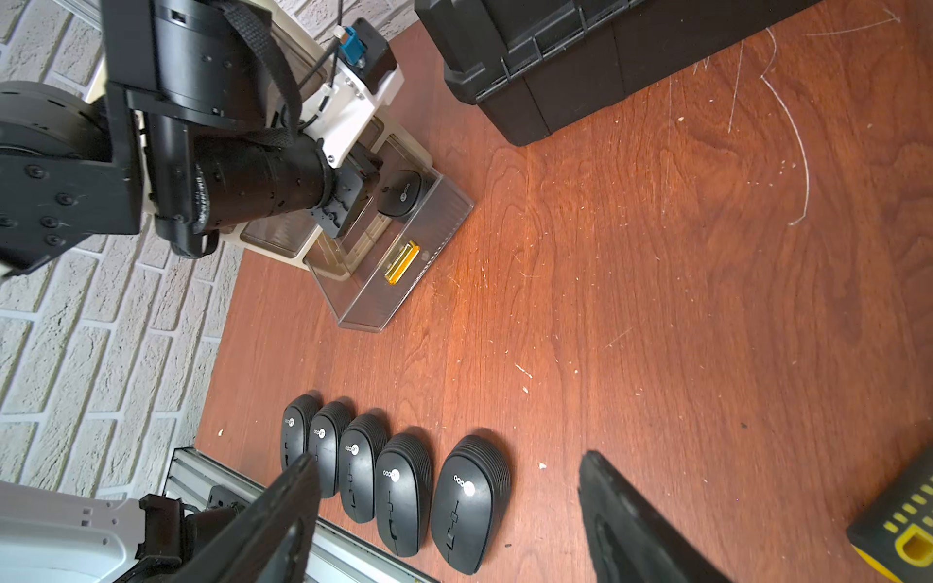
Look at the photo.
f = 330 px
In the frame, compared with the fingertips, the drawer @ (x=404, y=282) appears higher.
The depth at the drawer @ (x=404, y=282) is 375 mm.
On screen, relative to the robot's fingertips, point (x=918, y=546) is lower.
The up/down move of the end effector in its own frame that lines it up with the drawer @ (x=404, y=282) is 75 mm down.
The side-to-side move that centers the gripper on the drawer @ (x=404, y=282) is 59 mm to the left.
